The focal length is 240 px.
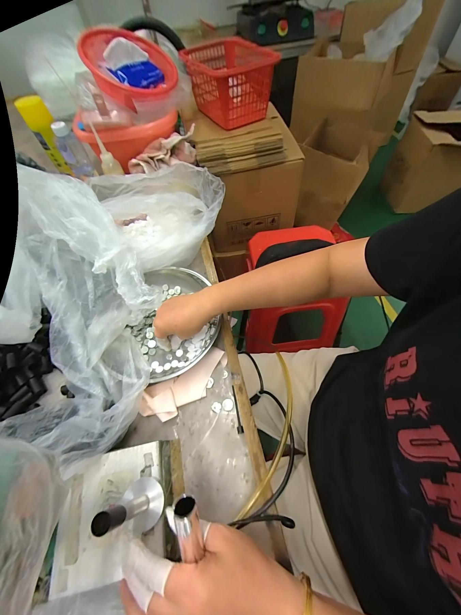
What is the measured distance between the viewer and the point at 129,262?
396 mm

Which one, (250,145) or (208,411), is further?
(250,145)

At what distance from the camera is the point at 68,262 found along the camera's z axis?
390mm

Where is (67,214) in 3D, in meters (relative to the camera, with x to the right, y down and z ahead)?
(-0.257, -0.147, 0.371)

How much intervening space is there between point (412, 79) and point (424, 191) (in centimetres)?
82.8

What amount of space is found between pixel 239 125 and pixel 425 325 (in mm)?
728

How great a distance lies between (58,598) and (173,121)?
904 millimetres

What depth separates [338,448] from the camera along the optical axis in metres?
0.311

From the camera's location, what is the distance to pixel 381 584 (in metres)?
0.260

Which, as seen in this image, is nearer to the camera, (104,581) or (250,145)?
(104,581)

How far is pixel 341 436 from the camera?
0.307 m

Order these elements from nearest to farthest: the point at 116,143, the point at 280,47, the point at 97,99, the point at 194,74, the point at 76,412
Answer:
the point at 76,412
the point at 97,99
the point at 116,143
the point at 194,74
the point at 280,47

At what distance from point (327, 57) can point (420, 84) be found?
3.264 feet

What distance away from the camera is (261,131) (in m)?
0.663

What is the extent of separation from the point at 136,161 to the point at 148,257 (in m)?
0.361

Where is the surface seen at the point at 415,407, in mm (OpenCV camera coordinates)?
(159, 86, 203)

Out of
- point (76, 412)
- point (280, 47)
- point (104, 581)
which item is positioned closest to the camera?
point (104, 581)

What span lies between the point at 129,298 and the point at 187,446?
24.9 cm

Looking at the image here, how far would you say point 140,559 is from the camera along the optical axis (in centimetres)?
20.7

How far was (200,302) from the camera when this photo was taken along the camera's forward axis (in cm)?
35.4

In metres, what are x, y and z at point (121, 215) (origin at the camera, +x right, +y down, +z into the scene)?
(-0.230, -0.194, 0.496)

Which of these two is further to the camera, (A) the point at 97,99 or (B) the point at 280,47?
(B) the point at 280,47

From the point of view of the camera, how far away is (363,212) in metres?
1.427
